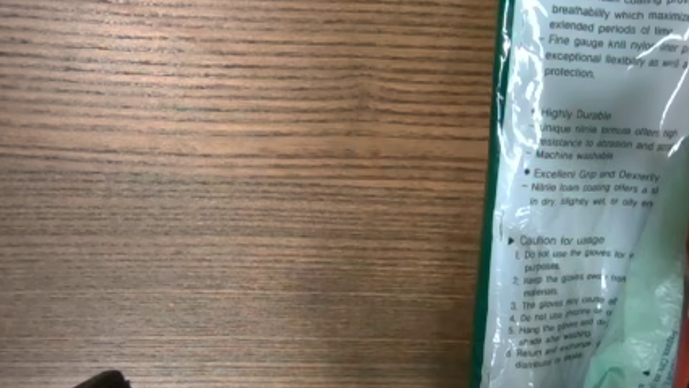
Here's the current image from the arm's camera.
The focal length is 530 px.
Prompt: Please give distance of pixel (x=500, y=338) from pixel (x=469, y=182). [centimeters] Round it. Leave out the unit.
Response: 4

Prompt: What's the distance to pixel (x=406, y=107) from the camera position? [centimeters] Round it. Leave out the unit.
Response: 14

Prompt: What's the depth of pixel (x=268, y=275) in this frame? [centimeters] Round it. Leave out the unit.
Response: 15

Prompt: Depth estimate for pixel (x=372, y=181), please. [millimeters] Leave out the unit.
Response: 144

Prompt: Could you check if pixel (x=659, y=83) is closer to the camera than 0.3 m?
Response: yep

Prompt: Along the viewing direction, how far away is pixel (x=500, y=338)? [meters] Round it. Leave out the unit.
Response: 0.13

